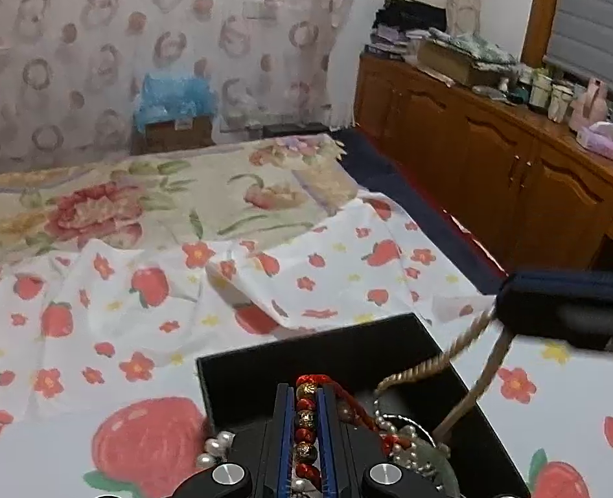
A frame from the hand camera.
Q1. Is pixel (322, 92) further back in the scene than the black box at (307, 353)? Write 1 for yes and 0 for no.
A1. 1

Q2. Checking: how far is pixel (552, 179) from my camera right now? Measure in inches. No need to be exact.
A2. 46

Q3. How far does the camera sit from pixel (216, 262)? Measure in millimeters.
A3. 663

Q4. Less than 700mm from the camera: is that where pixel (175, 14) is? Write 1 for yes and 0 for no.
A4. 0

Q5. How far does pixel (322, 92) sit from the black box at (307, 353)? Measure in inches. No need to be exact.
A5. 79

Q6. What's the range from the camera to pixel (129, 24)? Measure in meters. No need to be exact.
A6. 1.45

